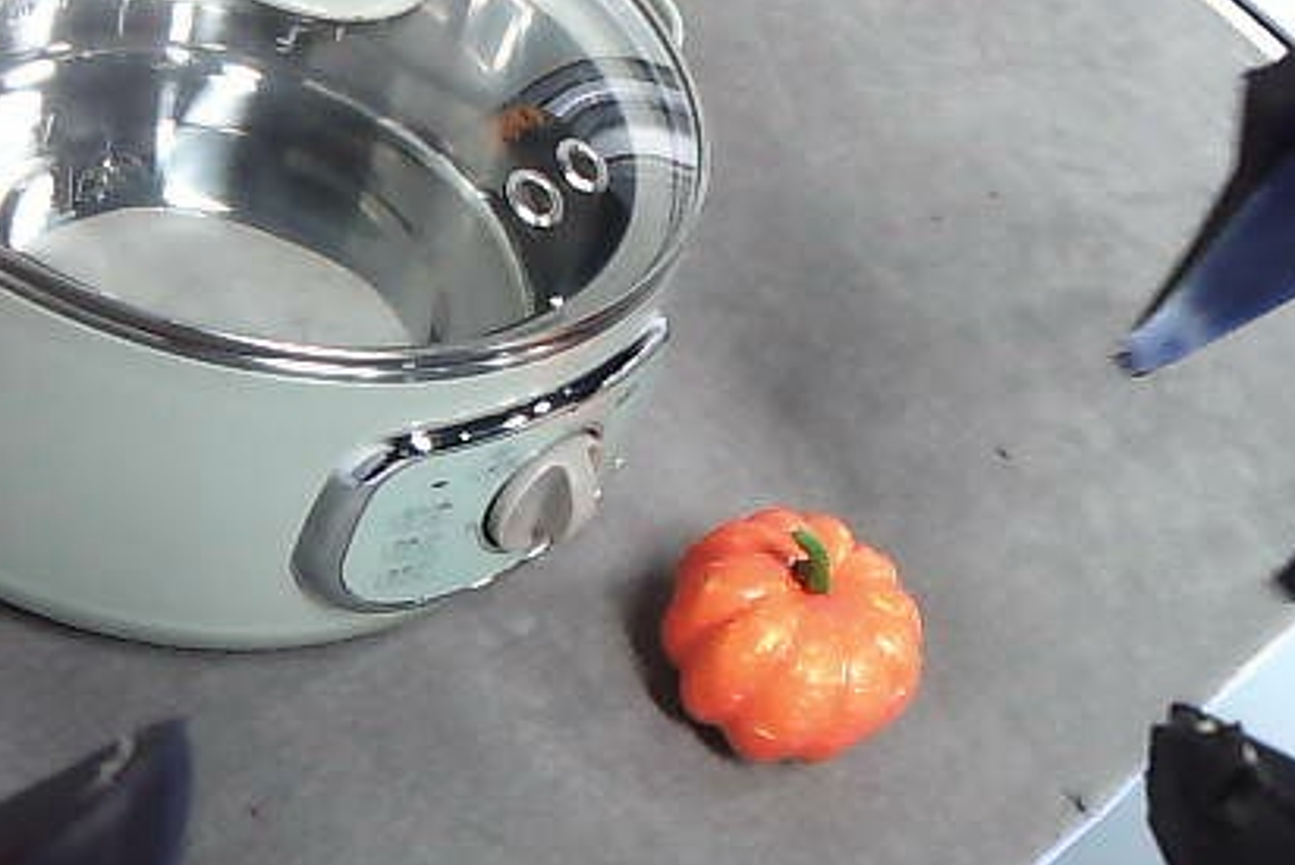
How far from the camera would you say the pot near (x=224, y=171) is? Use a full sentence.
In this image, the depth of the pot near (x=224, y=171) is roughly 19.5 in.

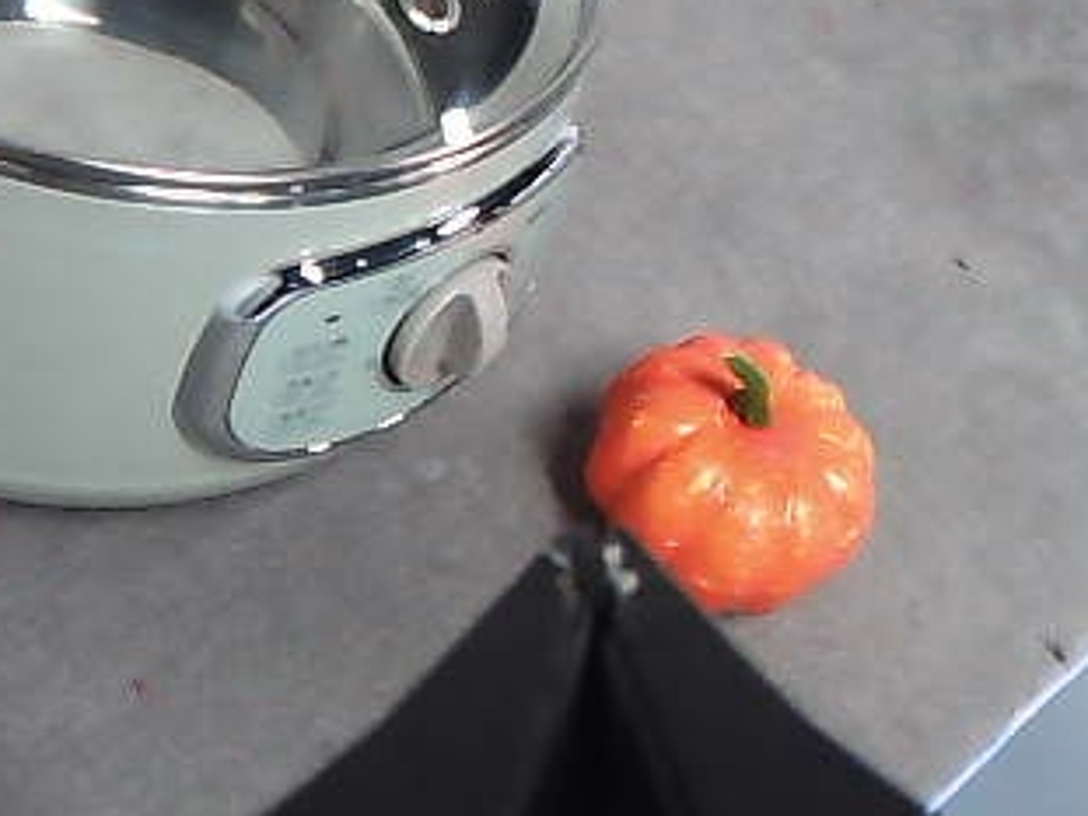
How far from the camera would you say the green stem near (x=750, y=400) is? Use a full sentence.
In this image, the depth of the green stem near (x=750, y=400) is roughly 17.5 in.

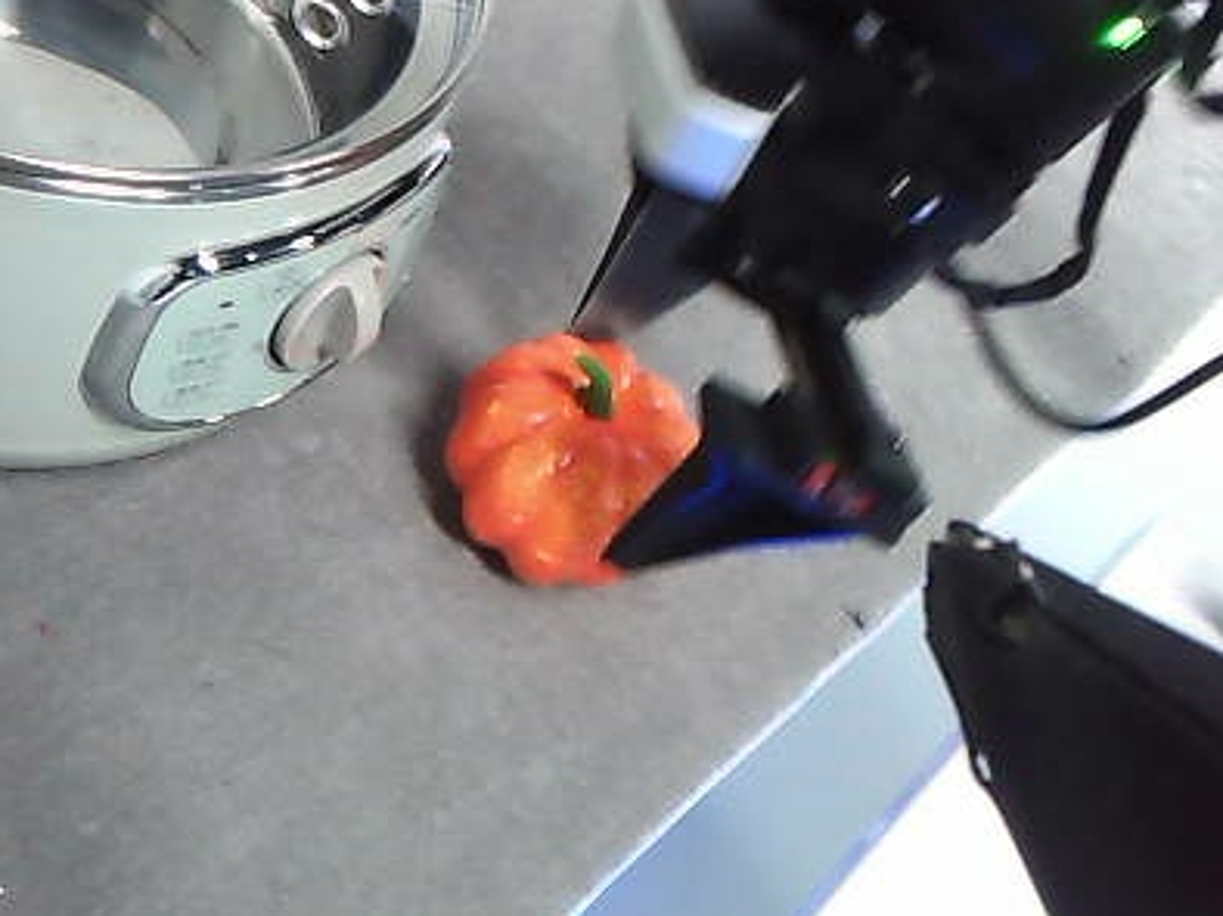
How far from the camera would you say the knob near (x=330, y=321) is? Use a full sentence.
In this image, the depth of the knob near (x=330, y=321) is roughly 15.1 in.

